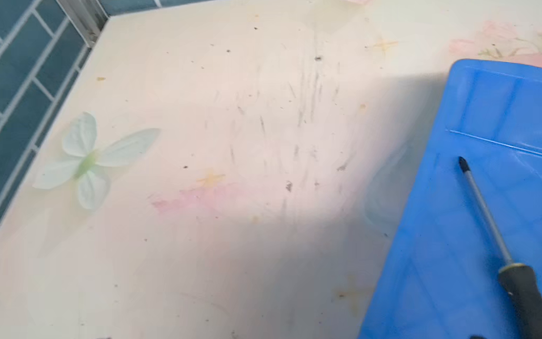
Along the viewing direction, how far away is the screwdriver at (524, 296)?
0.181 metres from the camera.
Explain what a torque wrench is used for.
A torque wrench is used to tighten a bolt or nut to a set amount of torque.
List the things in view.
screwdriver, blue plastic tray or mat, floral surface, blue-green tile pattern
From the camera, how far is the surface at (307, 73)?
It's about 0.330 metres away.
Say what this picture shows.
A screwdriver with a dark handle lies on a blue plastic tray or mat, on a pale floral surface with a blue-green tile pattern at one side.
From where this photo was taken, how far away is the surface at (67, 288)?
Approximately 0.272 metres.
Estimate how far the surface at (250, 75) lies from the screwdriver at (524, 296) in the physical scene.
Just about 0.269 metres.
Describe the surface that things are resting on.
It is a pale, marked surface with a faded floral pattern.
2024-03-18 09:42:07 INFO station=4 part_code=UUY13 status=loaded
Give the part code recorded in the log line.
The part code is UUY13.
